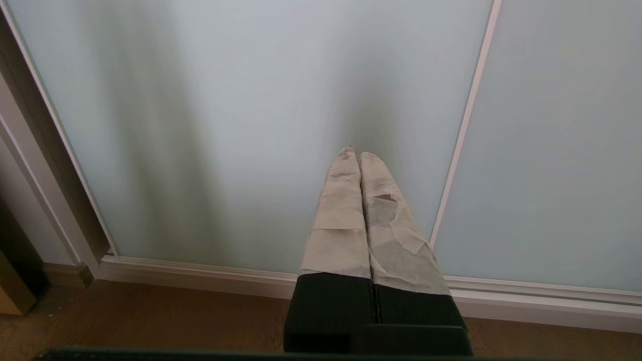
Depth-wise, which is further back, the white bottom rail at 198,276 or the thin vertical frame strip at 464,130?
the white bottom rail
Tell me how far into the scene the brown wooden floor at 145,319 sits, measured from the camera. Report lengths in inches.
35.5 in
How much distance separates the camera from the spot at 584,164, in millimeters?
631 mm
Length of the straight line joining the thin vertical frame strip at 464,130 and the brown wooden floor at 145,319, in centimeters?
90.7 cm
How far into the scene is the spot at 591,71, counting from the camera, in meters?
0.534 m
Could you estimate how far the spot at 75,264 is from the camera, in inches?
38.0 in
